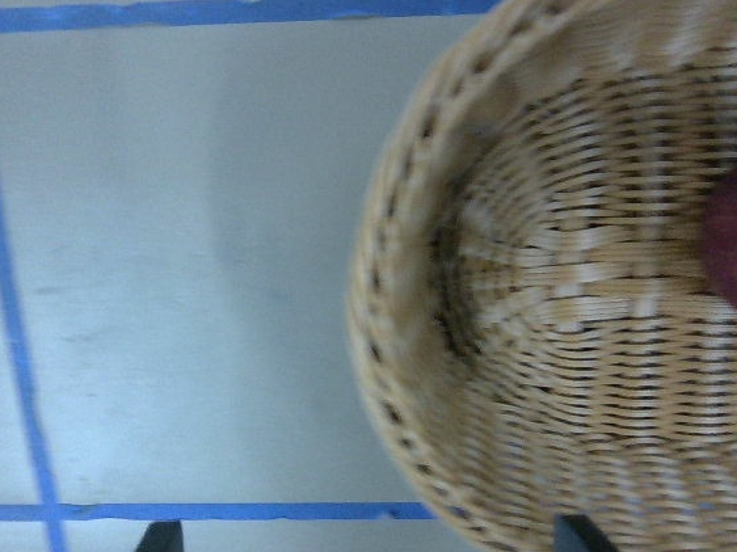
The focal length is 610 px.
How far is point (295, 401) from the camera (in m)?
0.297
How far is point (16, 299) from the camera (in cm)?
28.9
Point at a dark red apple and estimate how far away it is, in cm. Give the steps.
Location: (717, 207)
Opposite edges: (719, 182), (719, 293)
Span in the image = 293 - 182 = 111 px
Actual span ≈ 4.6 cm
Distance from the camera = focal length * actual span / span in the image = 610 * 4.6 / 111 = 25.3 cm
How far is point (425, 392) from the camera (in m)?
0.248
